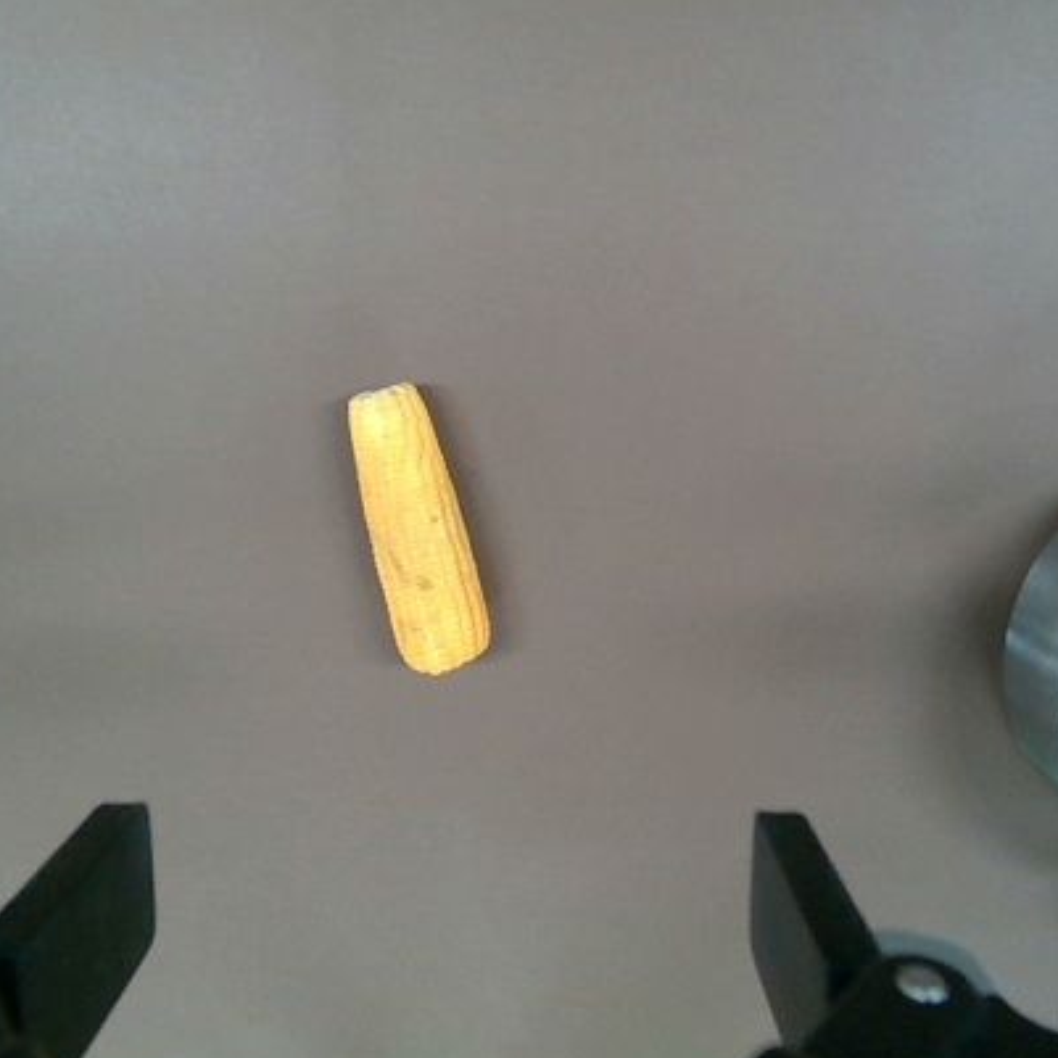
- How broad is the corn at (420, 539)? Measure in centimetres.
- ~4.7cm
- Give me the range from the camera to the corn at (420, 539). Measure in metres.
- ~0.520m
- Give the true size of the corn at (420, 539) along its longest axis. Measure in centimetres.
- ~15.0cm
